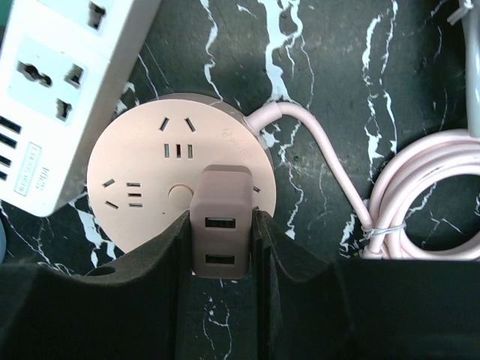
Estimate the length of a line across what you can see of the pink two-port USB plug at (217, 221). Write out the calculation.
Real size: about 2.6 cm
Opposite edges: (191, 221), (250, 223)
Apparent size = sqrt((250 - 191)^2 + (223 - 221)^2) = 59 px
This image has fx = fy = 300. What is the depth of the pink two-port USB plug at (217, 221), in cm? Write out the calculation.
Depth = focal length * real size / apparent size = 300 * 2.6 / 59 = 13.2 cm
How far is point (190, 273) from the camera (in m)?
0.129
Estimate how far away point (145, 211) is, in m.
0.174
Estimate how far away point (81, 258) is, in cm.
21.9
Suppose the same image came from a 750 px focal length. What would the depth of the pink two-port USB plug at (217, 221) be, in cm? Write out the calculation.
Depth = focal length * real size / apparent size = 750 * 2.6 / 59 = 33.1 cm
